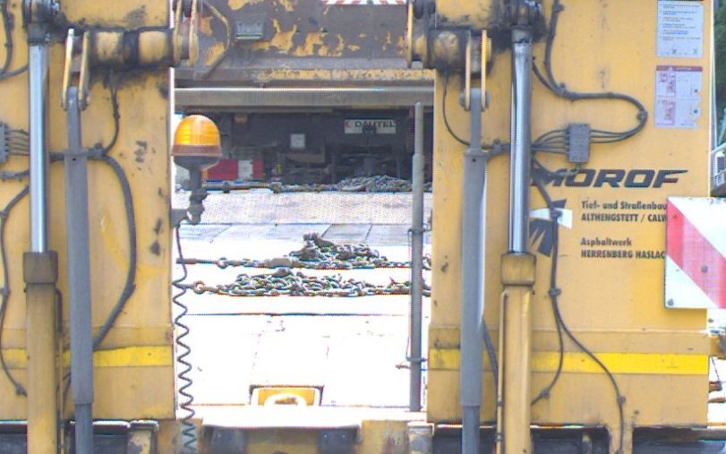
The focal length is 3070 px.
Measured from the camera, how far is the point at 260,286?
1117 cm

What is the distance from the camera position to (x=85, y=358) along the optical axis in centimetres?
769

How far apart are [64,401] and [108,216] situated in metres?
0.47

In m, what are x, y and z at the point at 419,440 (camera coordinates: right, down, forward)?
(0.15, 0.55, 7.96)

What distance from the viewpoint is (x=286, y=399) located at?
8.27m

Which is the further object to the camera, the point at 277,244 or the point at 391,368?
the point at 277,244

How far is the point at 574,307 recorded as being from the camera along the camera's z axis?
7721 mm

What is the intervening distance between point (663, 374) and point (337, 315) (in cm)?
218

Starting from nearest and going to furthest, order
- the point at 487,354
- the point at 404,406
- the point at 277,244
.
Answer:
the point at 487,354
the point at 404,406
the point at 277,244

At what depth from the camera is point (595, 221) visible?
25.4 ft

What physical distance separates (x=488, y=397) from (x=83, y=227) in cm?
109

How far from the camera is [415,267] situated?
39.7ft

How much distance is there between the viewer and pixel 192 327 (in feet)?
30.3

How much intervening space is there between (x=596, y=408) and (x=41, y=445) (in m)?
1.40

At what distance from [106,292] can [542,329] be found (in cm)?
110

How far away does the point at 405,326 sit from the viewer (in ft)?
30.7

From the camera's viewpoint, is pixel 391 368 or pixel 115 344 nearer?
pixel 115 344

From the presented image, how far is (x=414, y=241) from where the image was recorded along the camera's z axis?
14176 millimetres

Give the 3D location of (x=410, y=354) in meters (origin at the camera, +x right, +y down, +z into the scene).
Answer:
(0.13, 0.35, 8.65)

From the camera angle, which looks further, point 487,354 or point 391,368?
point 391,368

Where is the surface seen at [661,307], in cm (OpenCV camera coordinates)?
(75, 20, 776)

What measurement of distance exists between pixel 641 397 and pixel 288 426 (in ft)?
3.25

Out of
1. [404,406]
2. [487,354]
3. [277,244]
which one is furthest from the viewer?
[277,244]
